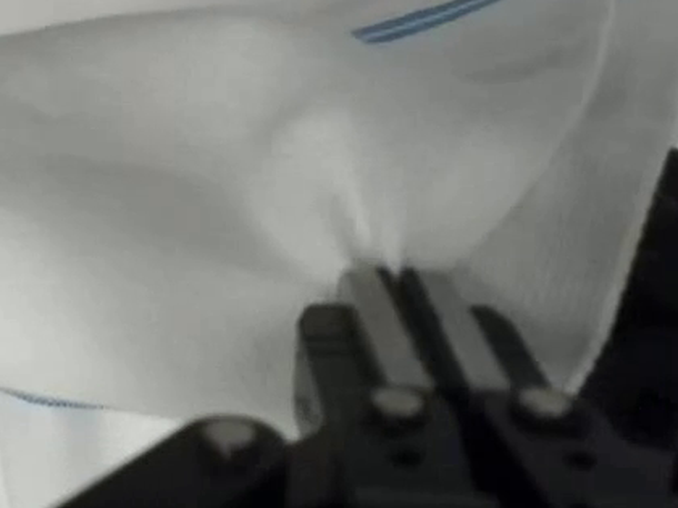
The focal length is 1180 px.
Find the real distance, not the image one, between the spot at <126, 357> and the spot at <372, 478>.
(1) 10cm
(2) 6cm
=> 2
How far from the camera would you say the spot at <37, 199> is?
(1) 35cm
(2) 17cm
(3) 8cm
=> 2
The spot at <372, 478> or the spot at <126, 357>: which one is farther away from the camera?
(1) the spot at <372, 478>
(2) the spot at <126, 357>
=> 2
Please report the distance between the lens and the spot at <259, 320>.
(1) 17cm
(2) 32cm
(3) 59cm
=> 1
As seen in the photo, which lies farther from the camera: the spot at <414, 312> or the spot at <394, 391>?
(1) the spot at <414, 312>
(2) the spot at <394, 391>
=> 1
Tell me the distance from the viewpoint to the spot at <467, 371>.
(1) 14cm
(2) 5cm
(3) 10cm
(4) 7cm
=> 1
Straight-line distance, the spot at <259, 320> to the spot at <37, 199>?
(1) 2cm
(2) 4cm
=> 2
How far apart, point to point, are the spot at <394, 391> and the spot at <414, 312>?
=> 3cm
